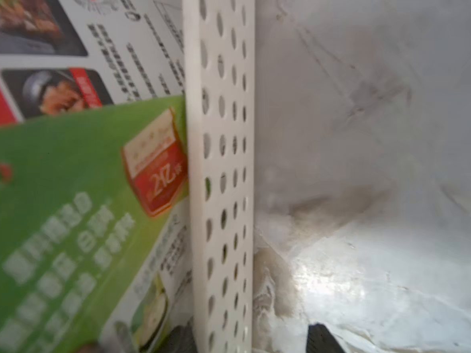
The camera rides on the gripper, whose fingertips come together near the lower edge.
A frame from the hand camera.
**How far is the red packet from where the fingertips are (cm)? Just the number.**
6.8

